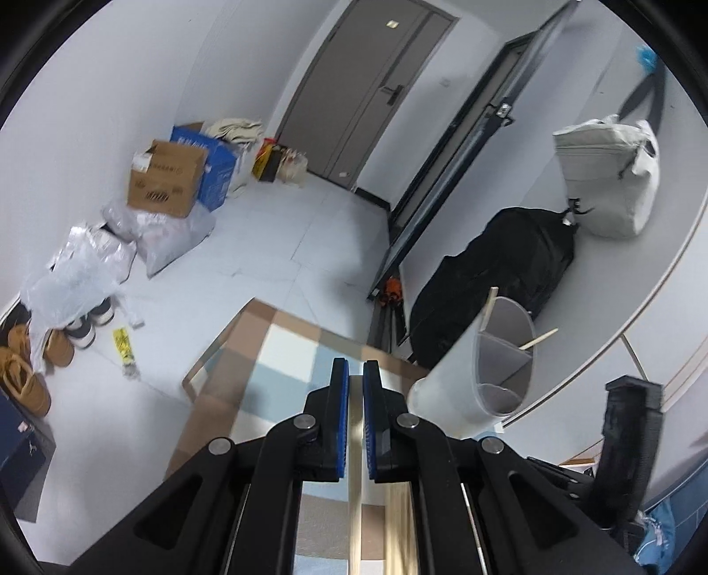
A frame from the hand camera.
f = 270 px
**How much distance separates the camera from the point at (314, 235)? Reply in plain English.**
The camera sees the point at (314, 235) at a depth of 141.1 centimeters.

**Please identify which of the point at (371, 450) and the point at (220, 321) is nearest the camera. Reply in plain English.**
Looking at the point at (371, 450) and the point at (220, 321), what sits nearer the lens is the point at (371, 450).

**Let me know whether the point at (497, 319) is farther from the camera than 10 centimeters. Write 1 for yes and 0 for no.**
1

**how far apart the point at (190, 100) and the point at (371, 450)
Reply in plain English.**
The real-world distance between the point at (190, 100) and the point at (371, 450) is approximately 134.0 centimeters.

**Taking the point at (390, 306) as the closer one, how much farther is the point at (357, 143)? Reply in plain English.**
Along the optical axis, the point at (357, 143) is offset behind the point at (390, 306) by 86.1 centimeters.

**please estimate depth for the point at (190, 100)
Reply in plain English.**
The point at (190, 100) is at a depth of 76.6 centimeters.

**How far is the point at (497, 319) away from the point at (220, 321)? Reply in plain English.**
The distance from the point at (497, 319) to the point at (220, 321) is 74.9 centimeters.

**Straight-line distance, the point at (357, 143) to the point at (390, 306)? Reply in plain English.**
The real-world distance between the point at (357, 143) and the point at (390, 306) is approximately 162.9 centimeters.

